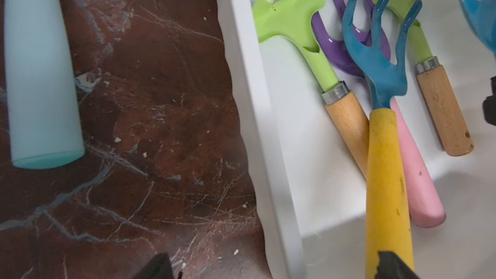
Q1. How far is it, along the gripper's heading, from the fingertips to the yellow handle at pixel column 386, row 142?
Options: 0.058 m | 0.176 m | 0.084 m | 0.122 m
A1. 0.084 m

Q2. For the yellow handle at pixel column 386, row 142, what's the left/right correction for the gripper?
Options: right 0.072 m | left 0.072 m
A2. right 0.072 m

